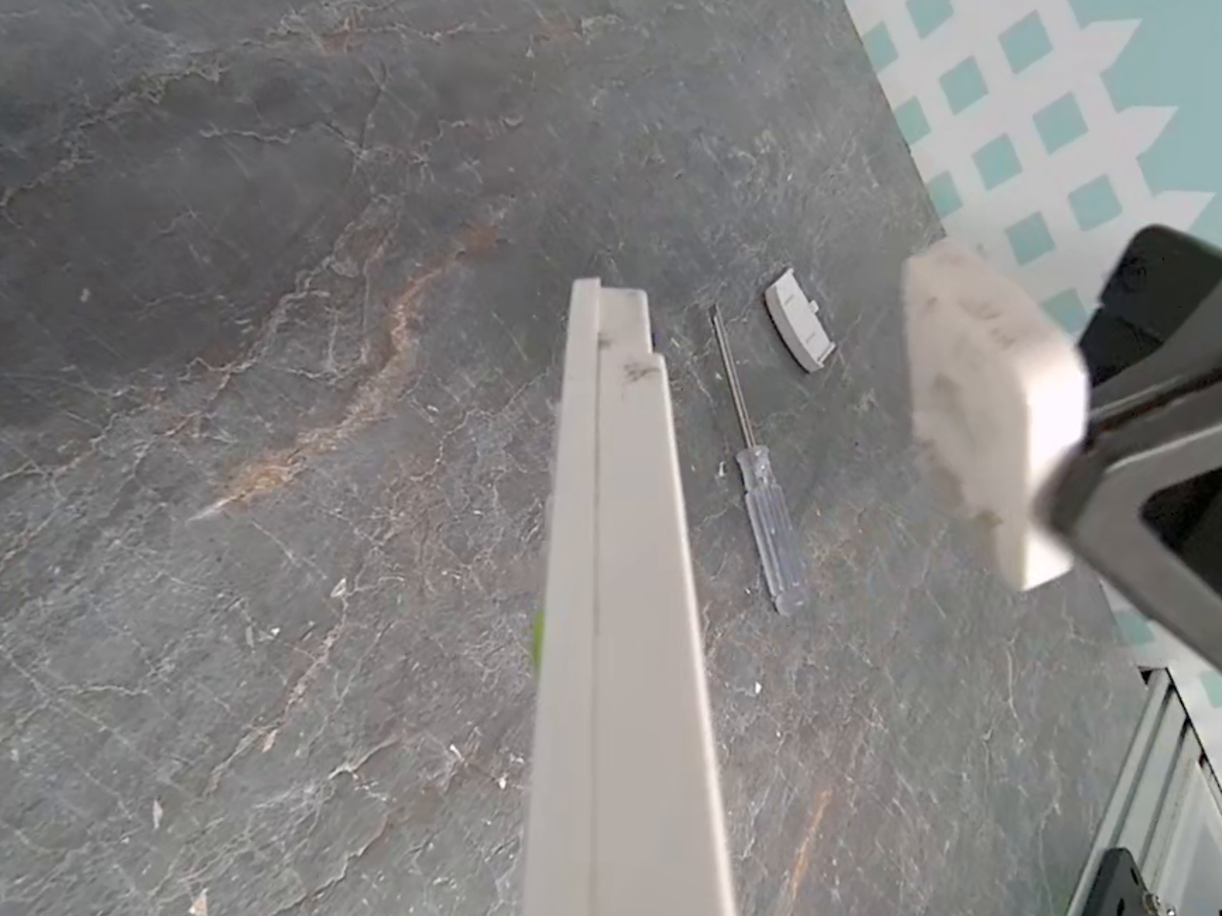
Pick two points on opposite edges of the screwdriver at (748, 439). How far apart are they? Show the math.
Actual size ≈ 14.5 cm
Endpoints: (712, 305), (795, 609)
Size in the image = √((795 − 712)² + (609 − 305)²) = 315 px
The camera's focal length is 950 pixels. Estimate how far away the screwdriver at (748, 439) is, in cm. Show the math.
Distance = focal length × actual size / size in the image = 950 × 14.5 / 315 = 43.7 cm
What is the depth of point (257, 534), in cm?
27.8
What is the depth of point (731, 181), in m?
0.519
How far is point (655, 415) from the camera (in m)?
0.122
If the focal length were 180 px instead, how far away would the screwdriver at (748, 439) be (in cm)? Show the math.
Distance = focal length × actual size / size in the image = 180 × 14.5 / 315 = 8.3 cm
